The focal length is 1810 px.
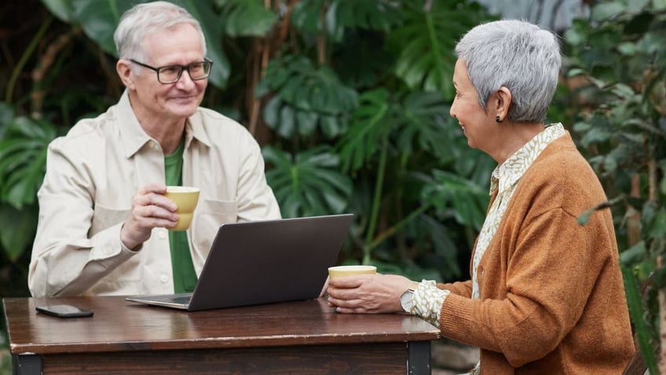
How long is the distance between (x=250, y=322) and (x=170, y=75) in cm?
132

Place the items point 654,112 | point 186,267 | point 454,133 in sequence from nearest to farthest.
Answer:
point 654,112 → point 186,267 → point 454,133

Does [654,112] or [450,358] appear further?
[450,358]

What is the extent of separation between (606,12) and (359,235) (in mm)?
4998

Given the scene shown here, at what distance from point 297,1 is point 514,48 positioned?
4522 millimetres

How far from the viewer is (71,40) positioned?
8.27 meters

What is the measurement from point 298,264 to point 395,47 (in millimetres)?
4281

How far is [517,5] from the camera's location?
29.8 ft

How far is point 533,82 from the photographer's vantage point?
3357mm

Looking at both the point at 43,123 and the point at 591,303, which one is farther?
the point at 43,123

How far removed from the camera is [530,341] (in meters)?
3.12

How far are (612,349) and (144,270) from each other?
1.51 metres

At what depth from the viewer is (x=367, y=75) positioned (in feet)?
26.1

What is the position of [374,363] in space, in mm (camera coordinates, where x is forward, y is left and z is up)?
(3123, -71, -303)

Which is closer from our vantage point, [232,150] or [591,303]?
[591,303]

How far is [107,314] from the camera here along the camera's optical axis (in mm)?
3489

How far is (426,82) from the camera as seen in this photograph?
7.25 meters

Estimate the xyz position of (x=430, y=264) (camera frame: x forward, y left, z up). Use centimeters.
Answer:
(809, -44, -34)

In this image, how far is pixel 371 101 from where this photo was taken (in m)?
7.27

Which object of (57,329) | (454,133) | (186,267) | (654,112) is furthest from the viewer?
(454,133)

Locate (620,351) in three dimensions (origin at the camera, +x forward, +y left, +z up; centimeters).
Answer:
(329, -52, -30)

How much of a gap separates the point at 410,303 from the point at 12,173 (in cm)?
423

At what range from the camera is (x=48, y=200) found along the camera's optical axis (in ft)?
14.1
